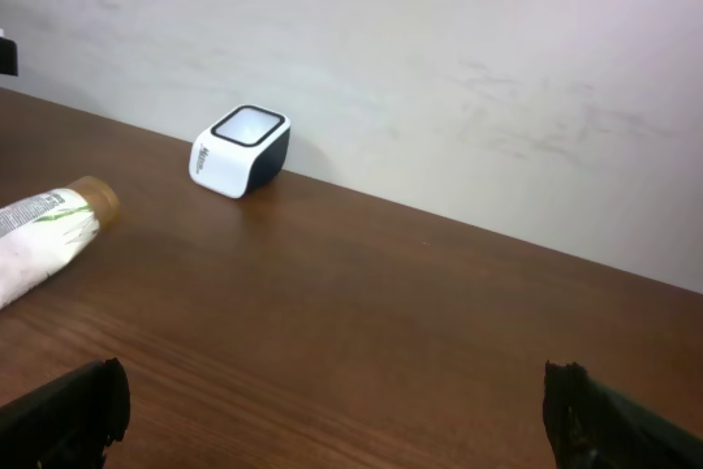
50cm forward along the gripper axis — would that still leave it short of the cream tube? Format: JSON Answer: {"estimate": false}
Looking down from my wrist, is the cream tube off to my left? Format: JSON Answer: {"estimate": true}
